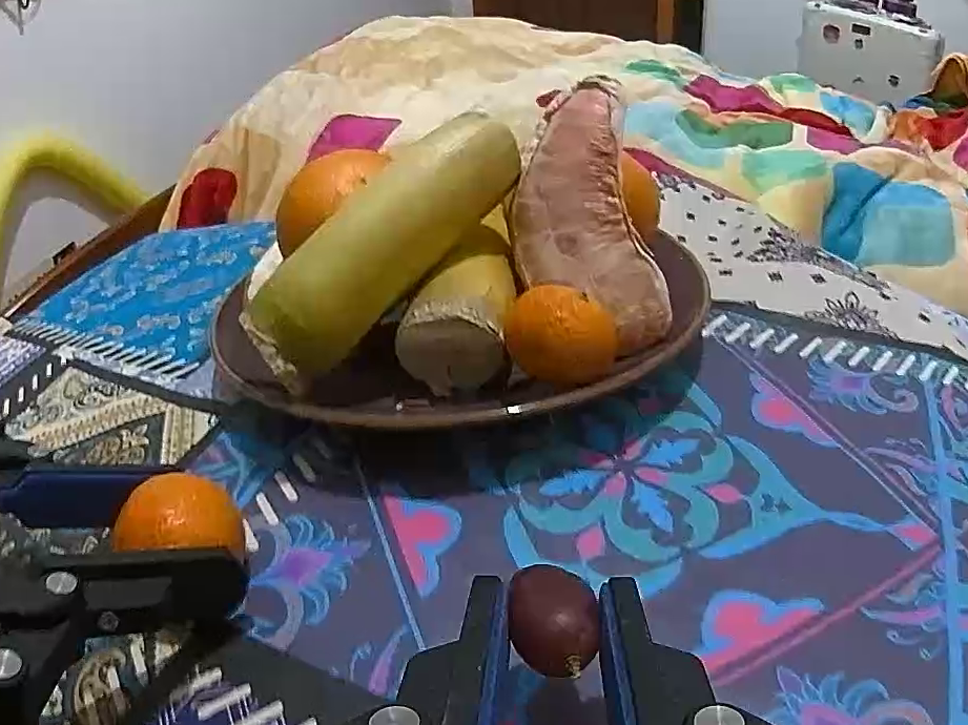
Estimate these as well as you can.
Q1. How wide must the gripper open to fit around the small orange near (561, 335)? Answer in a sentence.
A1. Side to side, the width of the small orange near (561, 335) is about 3.2 cm.

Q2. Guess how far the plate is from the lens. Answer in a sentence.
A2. Seen from the camera, the plate lies at a depth of 20.6 cm.

